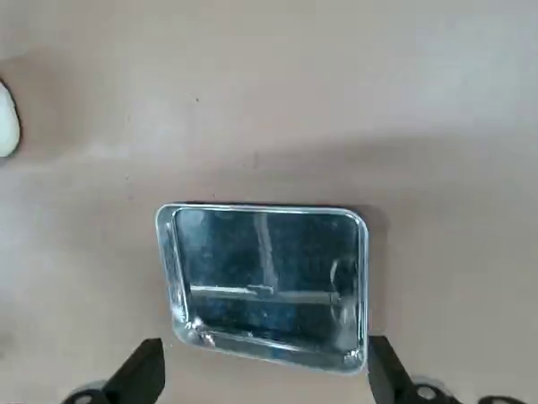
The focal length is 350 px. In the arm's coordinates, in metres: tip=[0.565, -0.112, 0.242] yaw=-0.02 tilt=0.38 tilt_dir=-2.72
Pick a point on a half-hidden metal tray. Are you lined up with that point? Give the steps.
Half-hidden metal tray: at (267, 280)
Spot straight below the gripper: (356, 210)
Offset right in the picture ≈ -0.105 m
Offset up in the picture ≈ -0.099 m
Picture right, in the arm's axes = (cos(yaw), sin(yaw)) = (cos(-0.02), sin(-0.02)) = (1.000, -0.020)
Picture up, in the arm's axes = (-sin(yaw), cos(yaw)) = (0.020, 1.000)
Move = offset right * picture right + offset up * picture up = -0.105 * (1.000, -0.020) + (-0.099) * (0.020, 1.000) = (-0.107, -0.097) m
Goal = tip + move = (0.565, -0.112) + (-0.107, -0.097) = (0.458, -0.209) m
Length of the move = sqrt((-0.107)^2 + (-0.097)^2) = 0.144 m
Lined up (within 0.02 m)? 0.144 >= 0.02, so no
